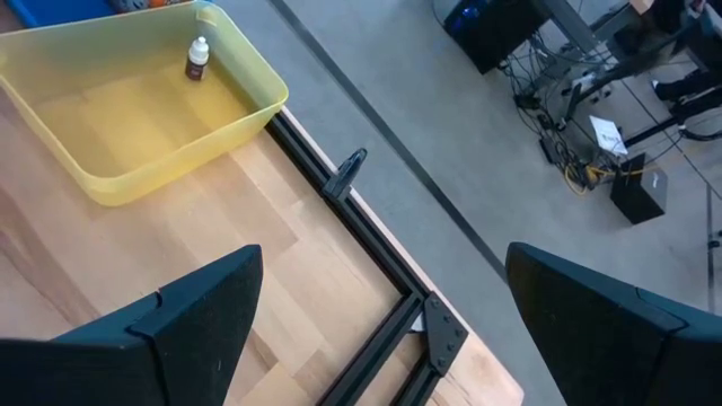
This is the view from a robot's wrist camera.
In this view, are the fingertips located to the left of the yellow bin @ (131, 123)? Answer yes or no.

No.

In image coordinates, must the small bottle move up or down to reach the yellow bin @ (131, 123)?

Down.

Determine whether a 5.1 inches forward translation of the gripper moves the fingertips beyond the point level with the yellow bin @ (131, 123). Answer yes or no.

No.

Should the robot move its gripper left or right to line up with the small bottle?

Left.

